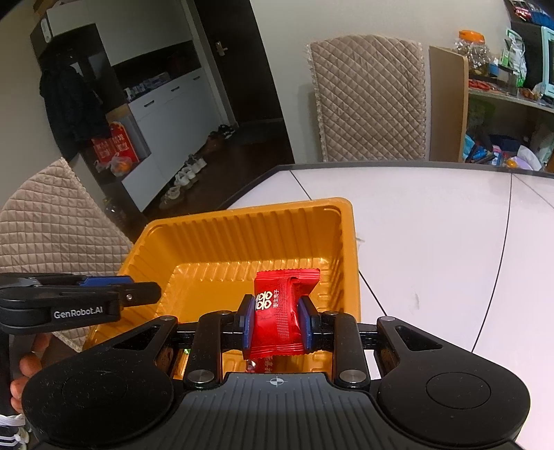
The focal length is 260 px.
From the viewpoint of this photo, the red snack packet @ (279, 308) is 0.136 meters away.
Comparing how far the surface at (366, 415) and the surface at (249, 72) are from the camera, the nearer is the surface at (366, 415).
The distance from the camera to the surface at (494, 258) is 0.235 meters.
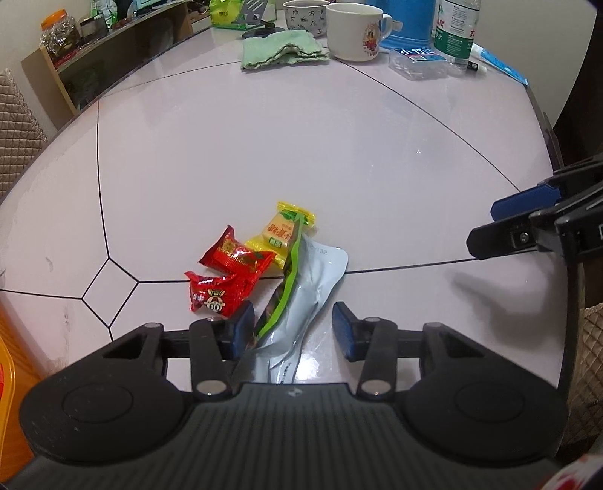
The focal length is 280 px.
From the viewpoint of this photo, the silver pouch @ (309, 286) is 0.154 meters away.
Comparing how far the cartoon mug @ (354, 29) and the yellow packet @ (280, 233) are from the camera, the nearer is the yellow packet.
The distance from the camera to the surface at (74, 281) is 0.194 meters.
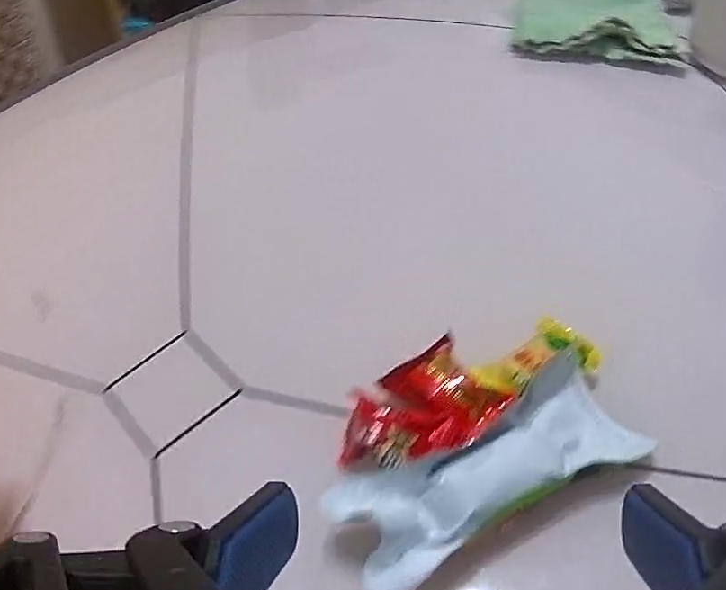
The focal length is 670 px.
From the viewpoint of this photo, the silver snack pouch @ (479, 481) is 0.201 meters away.
Comparing how far the crumpled red wrapper @ (420, 413) and the surface at (245, 329) are from the camera, the nearer is the crumpled red wrapper @ (420, 413).
The distance from the camera to the surface at (159, 364) is 0.282 meters.
